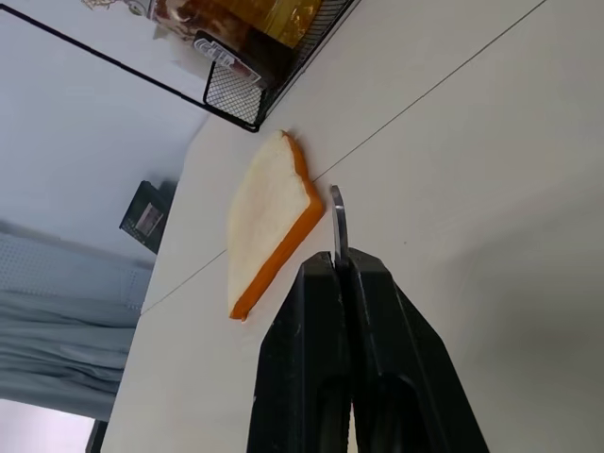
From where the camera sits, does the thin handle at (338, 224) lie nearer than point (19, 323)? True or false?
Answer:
true
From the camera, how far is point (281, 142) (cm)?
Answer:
approximately 29.3 centimetres
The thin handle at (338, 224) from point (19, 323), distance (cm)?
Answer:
approximately 135.9 centimetres
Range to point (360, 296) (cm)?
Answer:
approximately 7.2 centimetres
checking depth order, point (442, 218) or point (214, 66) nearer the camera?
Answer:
point (442, 218)
